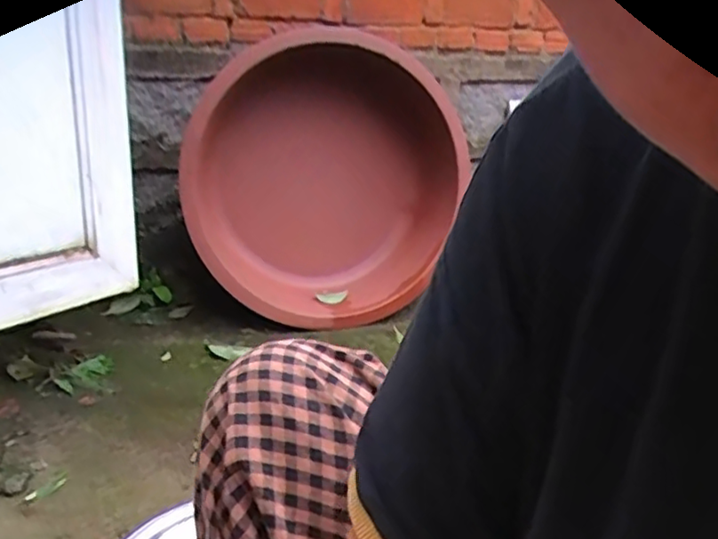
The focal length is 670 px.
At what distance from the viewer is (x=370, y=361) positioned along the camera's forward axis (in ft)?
1.625

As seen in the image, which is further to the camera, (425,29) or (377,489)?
(425,29)

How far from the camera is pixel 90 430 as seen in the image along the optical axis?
127.9 cm

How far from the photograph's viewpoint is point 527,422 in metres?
0.260

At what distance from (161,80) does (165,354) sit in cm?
67.0

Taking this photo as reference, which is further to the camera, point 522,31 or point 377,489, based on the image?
point 522,31

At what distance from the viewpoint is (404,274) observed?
185.2 centimetres

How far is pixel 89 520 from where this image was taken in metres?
1.014

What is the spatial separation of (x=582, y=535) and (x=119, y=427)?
1215mm

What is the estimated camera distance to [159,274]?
1774 millimetres

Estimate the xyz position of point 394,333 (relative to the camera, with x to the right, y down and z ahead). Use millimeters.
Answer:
(91, 167, 1729)

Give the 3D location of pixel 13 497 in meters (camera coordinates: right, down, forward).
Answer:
(-0.554, 0.366, 1.069)

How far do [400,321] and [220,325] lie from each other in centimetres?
48.4

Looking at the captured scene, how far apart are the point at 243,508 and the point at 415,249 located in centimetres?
148.3

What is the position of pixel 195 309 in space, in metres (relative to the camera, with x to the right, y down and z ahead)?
(-0.450, 0.112, 1.839)

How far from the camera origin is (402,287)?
1.835 metres

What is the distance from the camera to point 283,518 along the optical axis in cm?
42.9

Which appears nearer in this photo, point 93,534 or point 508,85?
point 93,534

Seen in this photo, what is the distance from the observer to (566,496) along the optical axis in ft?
0.807

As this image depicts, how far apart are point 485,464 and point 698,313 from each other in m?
0.111

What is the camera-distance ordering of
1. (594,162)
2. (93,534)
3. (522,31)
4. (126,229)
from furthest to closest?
(522,31)
(126,229)
(93,534)
(594,162)

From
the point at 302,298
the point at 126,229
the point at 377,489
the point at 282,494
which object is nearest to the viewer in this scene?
the point at 377,489

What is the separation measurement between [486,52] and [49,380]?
143.7 centimetres
